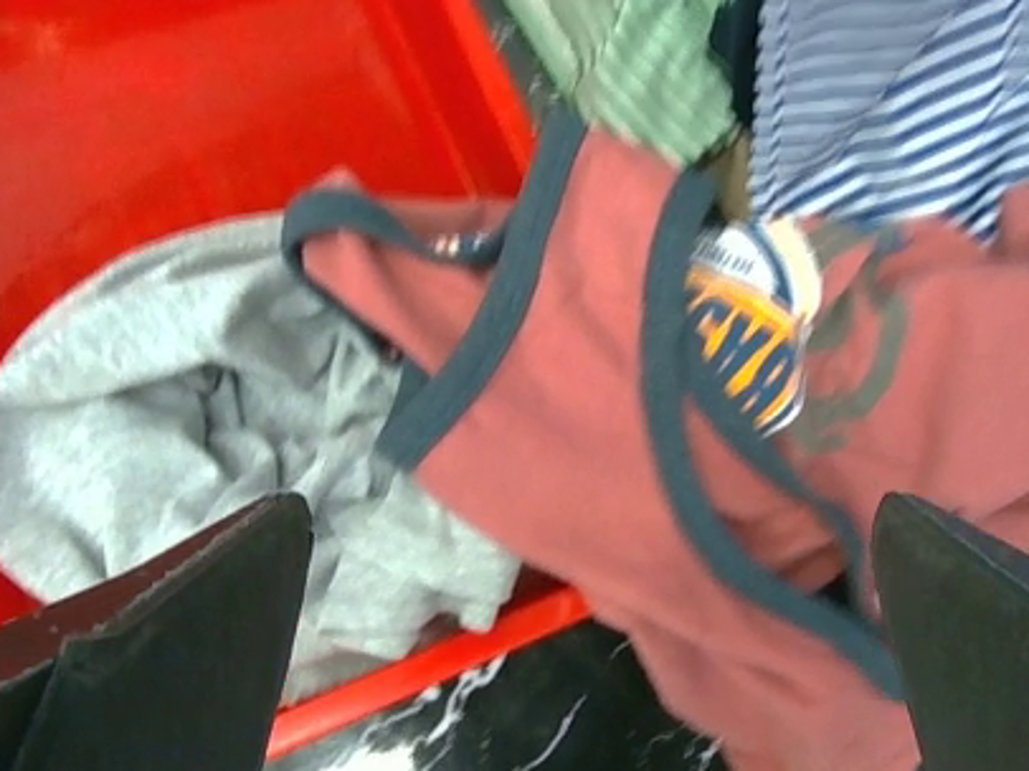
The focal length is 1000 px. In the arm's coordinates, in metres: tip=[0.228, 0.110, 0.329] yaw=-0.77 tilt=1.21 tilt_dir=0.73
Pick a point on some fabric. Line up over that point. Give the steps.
Fabric: pixel (188, 386)
Where the gripper would land: (494, 642)
Offset right in the picture ≈ -0.129 m
Offset up in the picture ≈ 0.107 m
Picture right, in the arm's axes = (cos(yaw), sin(yaw)) = (cos(-0.77), sin(-0.77)) = (0.718, -0.696)
Picture up, in the arm's axes = (-sin(yaw), cos(yaw)) = (0.696, 0.718)
Move = offset right × picture right + offset up × picture up = -0.129 × (0.718, -0.696) + 0.107 × (0.696, 0.718) = (-0.018, 0.167) m
Target = tip + move = (0.228, 0.110) + (-0.018, 0.167) = (0.210, 0.277) m
Length of the move = √((-0.018)² + 0.167²) = 0.168 m
Lined up already (within 0.02 m)? 0.168 ≥ 0.02, so no
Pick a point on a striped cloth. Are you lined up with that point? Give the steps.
Striped cloth: pixel (1027, 1)
Where the gripper would land: (494, 642)
Offset right in the picture ≈ 0.183 m
Offset up in the picture ≈ 0.221 m
Picture right, in the arm's axes = (cos(yaw), sin(yaw)) = (cos(-0.77), sin(-0.77)) = (0.718, -0.696)
Picture up, in the arm's axes = (-sin(yaw), cos(yaw)) = (0.696, 0.718)
Move = offset right × picture right + offset up × picture up = 0.183 × (0.718, -0.696) + 0.221 × (0.696, 0.718) = (0.285, 0.031) m
Target = tip + move = (0.228, 0.110) + (0.285, 0.031) = (0.513, 0.141) m
Length of the move = √(0.285² + 0.031²) = 0.287 m
Lined up (within 0.02 m)? 0.287 ≥ 0.02, so no
